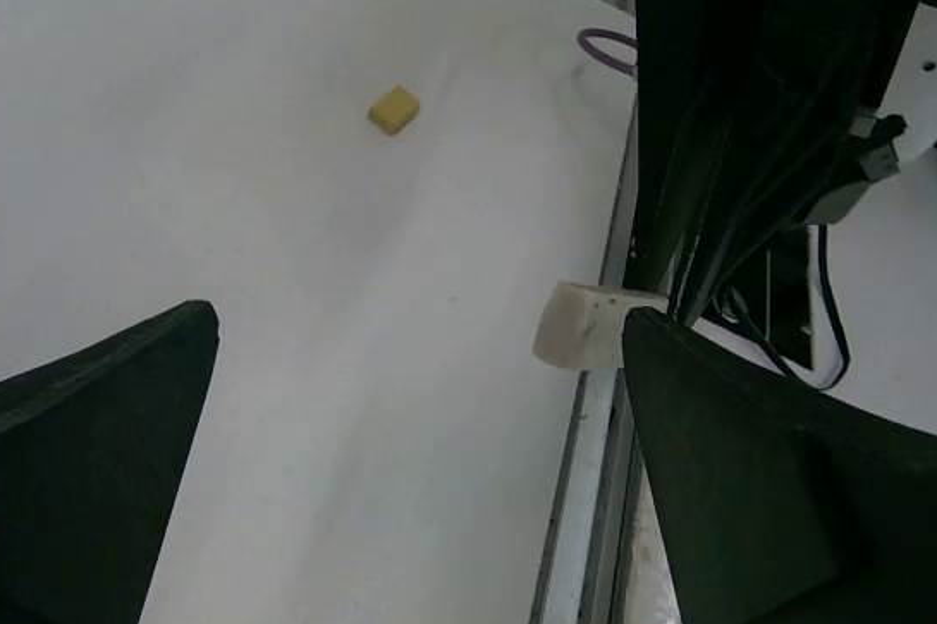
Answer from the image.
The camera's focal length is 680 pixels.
forward reach from the jaw tips to the small tan block @ (399, 105): 287 millimetres.
the small tan block @ (399, 105) lateral offset from jaws: 24 millimetres to the left.
